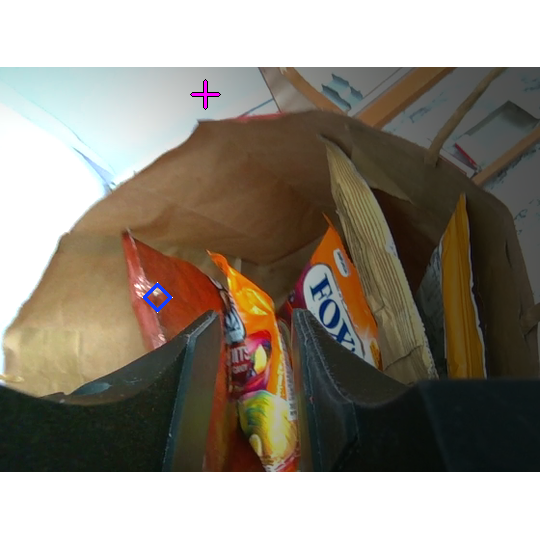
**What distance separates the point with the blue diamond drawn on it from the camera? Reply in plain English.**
23.9 cm, roughly.

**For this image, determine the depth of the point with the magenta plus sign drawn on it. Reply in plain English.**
Roughly 54.9 cm from the viewpoint.

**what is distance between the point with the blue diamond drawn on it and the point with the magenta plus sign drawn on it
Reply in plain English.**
Roughly 41.3 cm in a straight line.

